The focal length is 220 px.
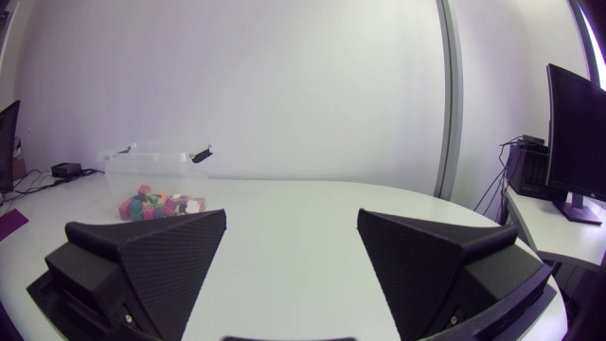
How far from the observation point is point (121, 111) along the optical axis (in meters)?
0.726

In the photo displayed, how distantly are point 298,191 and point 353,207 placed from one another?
192 mm

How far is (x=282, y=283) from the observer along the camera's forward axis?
11.54 inches

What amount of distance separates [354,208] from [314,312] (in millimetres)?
359

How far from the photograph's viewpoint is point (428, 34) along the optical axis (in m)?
0.705

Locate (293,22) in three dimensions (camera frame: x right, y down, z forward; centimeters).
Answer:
(-0.5, -51.5, 69.2)

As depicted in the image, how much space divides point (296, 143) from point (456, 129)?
0.571 m

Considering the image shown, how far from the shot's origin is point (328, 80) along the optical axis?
0.747 metres

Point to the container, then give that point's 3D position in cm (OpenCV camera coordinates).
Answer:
[151, 155], at (-28.0, -0.7, 35.8)

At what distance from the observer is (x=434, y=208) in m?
0.533

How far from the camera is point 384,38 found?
2.338ft

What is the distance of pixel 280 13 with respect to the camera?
2.236 feet

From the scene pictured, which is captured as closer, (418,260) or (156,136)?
(418,260)

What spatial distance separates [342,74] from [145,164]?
0.695 metres

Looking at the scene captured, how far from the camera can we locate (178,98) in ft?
2.410

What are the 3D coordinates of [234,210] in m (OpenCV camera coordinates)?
(-0.157, 0.134, 0.539)

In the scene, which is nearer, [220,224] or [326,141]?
[220,224]

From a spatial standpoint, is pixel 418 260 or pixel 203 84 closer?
pixel 418 260
